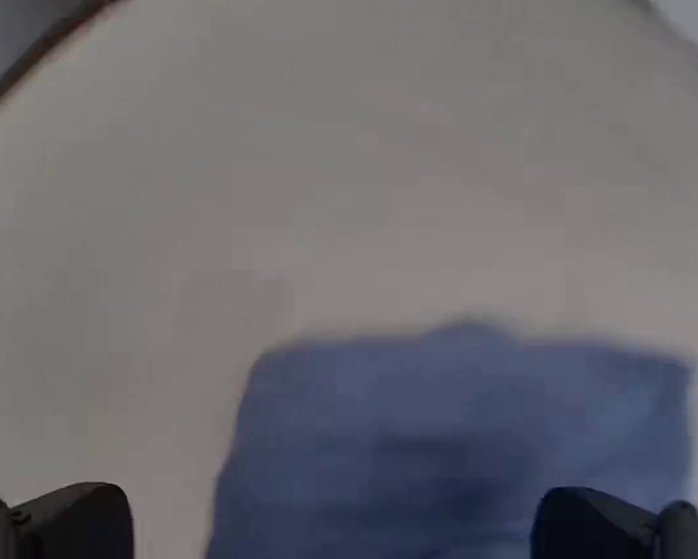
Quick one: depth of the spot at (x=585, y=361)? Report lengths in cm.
about 22.8 cm
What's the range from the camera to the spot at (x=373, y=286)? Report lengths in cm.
about 23.4 cm
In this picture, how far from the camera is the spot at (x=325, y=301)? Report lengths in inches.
about 8.9 in
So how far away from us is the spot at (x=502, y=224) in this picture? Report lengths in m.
about 0.272 m
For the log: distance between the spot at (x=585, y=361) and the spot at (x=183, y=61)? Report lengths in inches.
about 18.4 in
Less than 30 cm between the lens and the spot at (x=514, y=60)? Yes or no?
no
